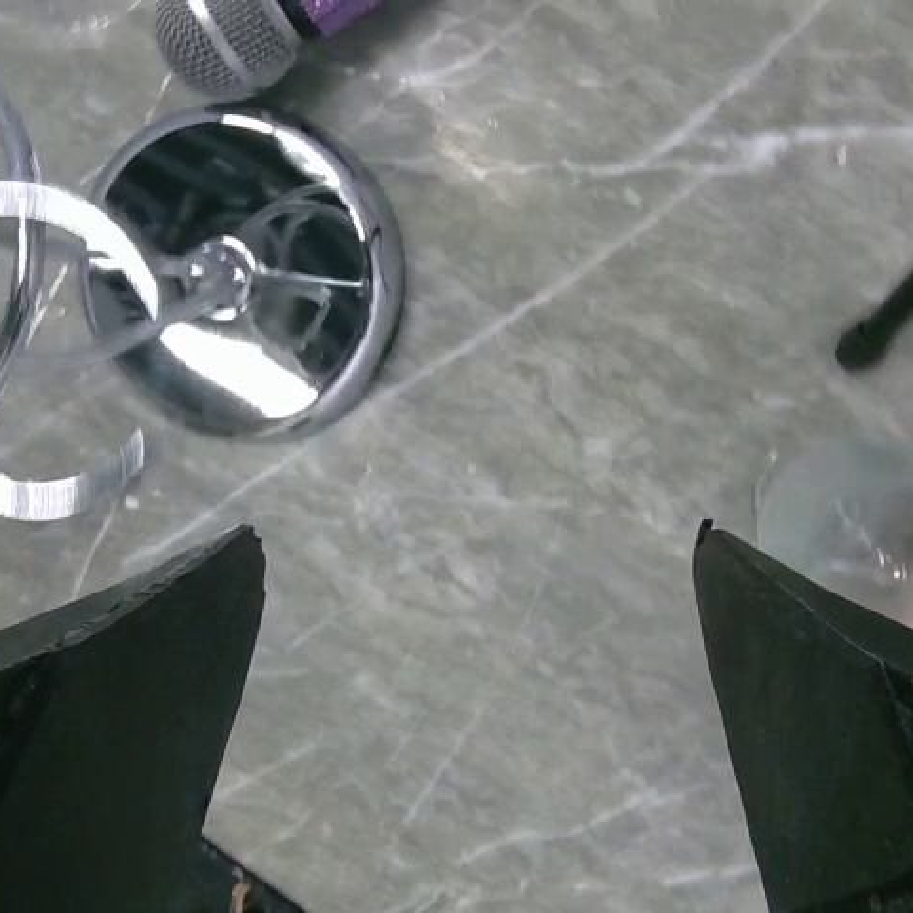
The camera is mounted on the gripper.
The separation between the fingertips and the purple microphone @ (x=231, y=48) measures 245 millimetres.
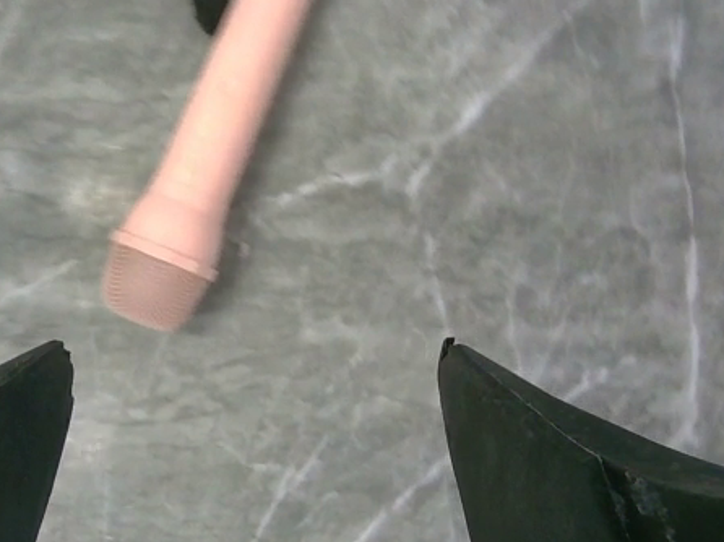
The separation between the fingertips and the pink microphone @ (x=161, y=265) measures 128 millimetres.
